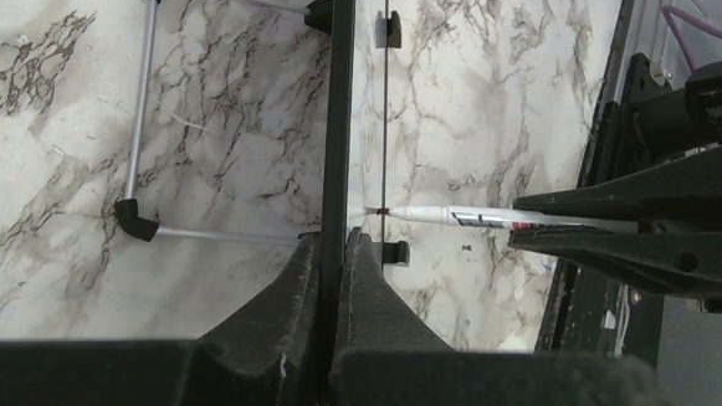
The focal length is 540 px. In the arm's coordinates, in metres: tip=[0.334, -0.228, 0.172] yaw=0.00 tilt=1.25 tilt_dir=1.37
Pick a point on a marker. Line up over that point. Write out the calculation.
Marker: pixel (441, 215)
Going straight down, the gripper lands at: (185, 299)
Gap right in the image ~ 0.099 m
Gap up in the image ~ 0.037 m
Image right, in the arm's axes = (cos(yaw), sin(yaw)) = (cos(0.00), sin(0.00)) = (1.000, 0.000)
Image up, in the arm's axes = (-sin(yaw), cos(yaw)) = (0.000, 1.000)
Move = gap right * image right + gap up * image up = 0.099 * (1.000, 0.000) + 0.037 * (0.000, 1.000) = (0.099, 0.037) m
New position = tip + move = (0.334, -0.228) + (0.099, 0.037) = (0.433, -0.191) m
Length of the move = sqrt(0.099**2 + 0.037**2) = 0.106 m
Lined up before the move (within 0.02 m)? 0.106 >= 0.02, so no
